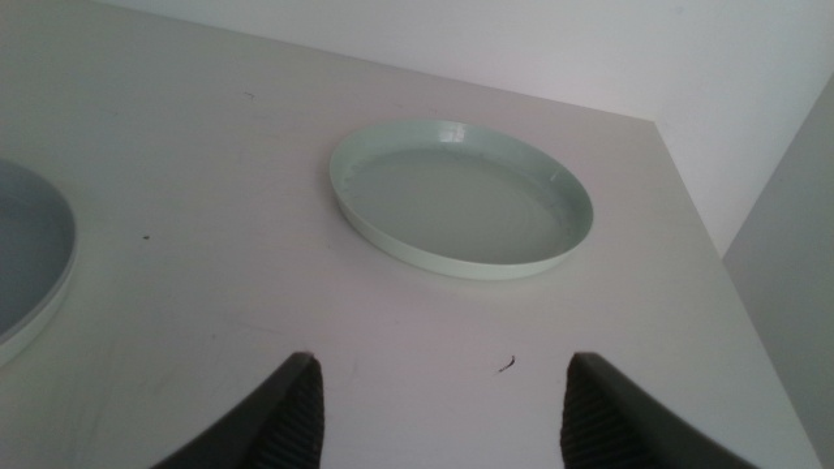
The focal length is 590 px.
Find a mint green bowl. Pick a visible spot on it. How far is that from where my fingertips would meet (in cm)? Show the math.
Where the fingertips would meet: at (444, 396), depth ~ 11.9 cm
Mint green bowl: at (456, 196), depth ~ 42.8 cm
Forward = object depth - fingertip depth = 42.8 - 11.9 = 30.9 cm
Right of the fingertips ~ 2.8 cm
Down from the fingertips ~ -6.2 cm
Distance = sqrt(forward**2 + right**2 + down**2) = sqrt(30.9**2 + 2.8**2 + (-6.2)**2) = 31.6 cm
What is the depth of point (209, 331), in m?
0.286
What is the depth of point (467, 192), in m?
0.435
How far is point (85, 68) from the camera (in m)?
0.494
